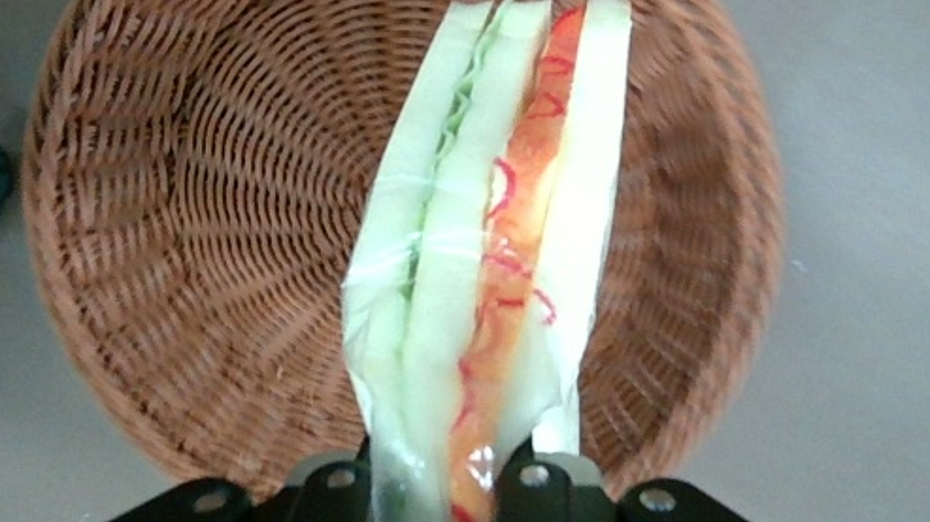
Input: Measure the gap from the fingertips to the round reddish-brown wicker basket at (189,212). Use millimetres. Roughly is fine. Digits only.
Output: 216
